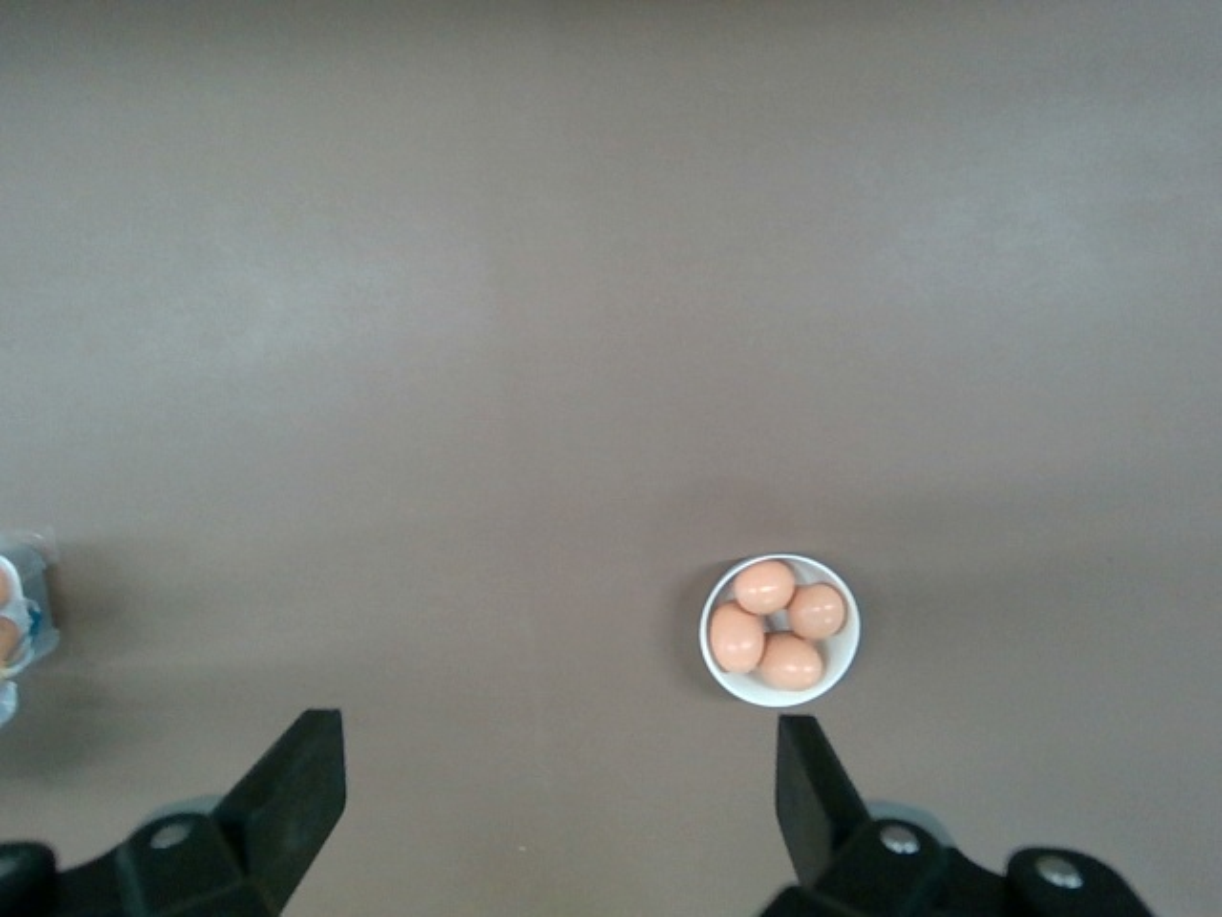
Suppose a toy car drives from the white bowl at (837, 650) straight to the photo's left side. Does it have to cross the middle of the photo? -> yes
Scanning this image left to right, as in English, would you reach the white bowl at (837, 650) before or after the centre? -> after
